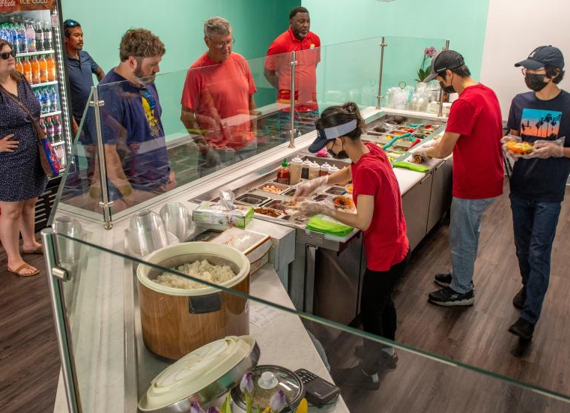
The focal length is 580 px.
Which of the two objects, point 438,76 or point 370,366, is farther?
point 438,76

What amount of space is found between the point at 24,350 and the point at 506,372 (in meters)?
2.86

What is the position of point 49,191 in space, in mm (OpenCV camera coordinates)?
(-2048, -131, 5069)

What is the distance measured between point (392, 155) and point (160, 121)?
79.0 inches

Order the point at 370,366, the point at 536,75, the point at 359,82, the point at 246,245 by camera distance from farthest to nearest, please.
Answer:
the point at 359,82 > the point at 536,75 > the point at 246,245 > the point at 370,366

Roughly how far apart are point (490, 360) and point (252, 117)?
7.05 ft

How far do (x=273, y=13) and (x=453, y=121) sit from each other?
19.3 feet

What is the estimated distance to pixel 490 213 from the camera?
5.82 metres

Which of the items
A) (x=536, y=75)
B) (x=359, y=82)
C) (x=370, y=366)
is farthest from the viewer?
(x=359, y=82)

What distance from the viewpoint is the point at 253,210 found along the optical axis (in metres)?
3.22

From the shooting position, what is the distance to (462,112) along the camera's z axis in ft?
11.7

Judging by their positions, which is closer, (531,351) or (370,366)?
(370,366)

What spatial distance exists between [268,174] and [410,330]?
139cm

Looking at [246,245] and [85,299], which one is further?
[246,245]

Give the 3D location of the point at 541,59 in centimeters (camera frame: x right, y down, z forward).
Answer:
(150, -85, 335)

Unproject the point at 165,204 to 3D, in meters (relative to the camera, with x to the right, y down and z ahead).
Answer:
(-0.63, -0.01, 3.05)

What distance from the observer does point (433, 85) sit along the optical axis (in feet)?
18.9

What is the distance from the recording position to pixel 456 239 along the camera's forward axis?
3.97 m

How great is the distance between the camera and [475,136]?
3.64 metres

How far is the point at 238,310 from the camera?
52.8 inches

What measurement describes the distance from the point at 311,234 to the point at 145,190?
0.94 metres

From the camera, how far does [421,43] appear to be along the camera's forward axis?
5.70 metres

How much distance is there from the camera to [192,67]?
3.43 metres
